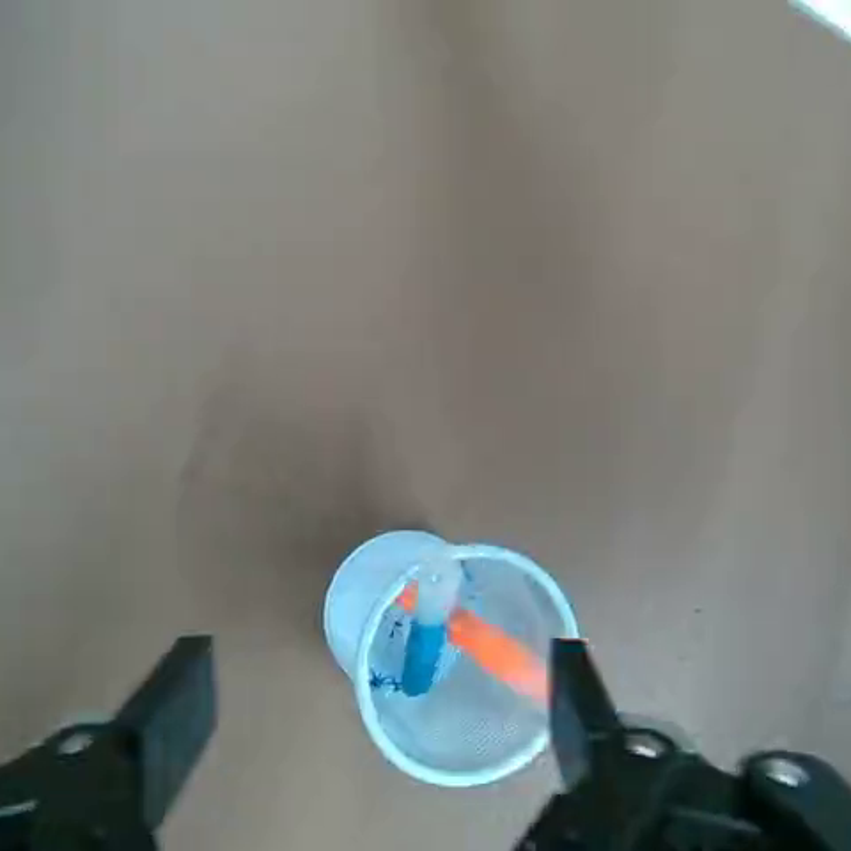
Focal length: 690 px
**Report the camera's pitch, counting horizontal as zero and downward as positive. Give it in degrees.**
72

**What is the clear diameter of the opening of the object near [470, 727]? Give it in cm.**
8.3

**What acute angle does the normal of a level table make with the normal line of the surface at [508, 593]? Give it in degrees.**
63

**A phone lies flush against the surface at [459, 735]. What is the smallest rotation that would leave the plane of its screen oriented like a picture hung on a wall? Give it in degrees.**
14

